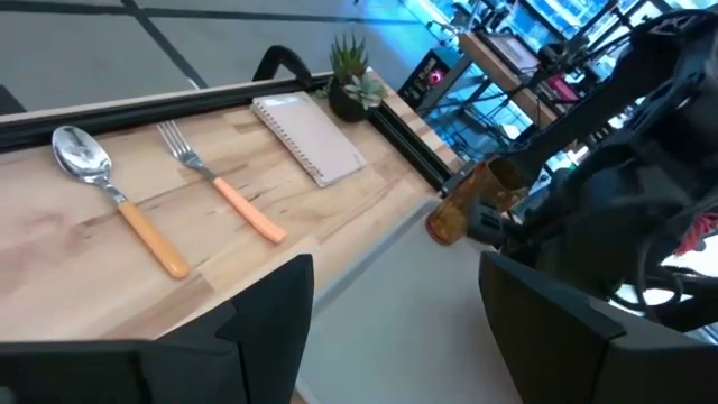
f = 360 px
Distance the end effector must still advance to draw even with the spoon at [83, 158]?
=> 260 mm.
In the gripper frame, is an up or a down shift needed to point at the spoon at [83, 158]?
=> Down.
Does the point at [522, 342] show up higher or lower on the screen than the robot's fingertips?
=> Lower.
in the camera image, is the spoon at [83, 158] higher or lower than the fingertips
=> Higher.
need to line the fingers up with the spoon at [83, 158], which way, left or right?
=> Left.
